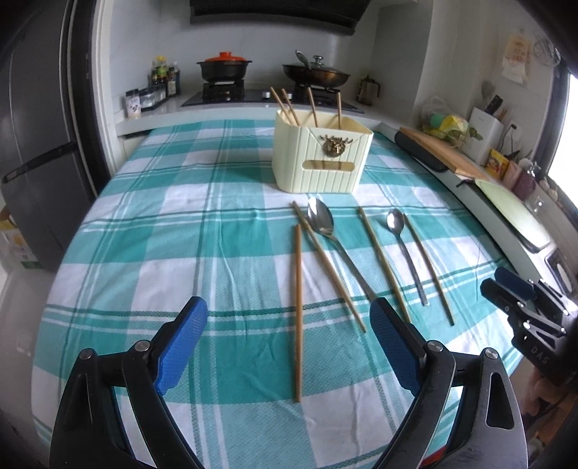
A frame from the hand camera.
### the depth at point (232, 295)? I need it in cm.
~23.9 cm

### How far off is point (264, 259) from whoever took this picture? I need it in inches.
~11.0 in

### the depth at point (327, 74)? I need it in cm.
~75.6 cm

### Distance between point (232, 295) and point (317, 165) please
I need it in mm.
~251 mm

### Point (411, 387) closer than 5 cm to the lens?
No

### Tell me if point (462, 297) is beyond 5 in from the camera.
Yes

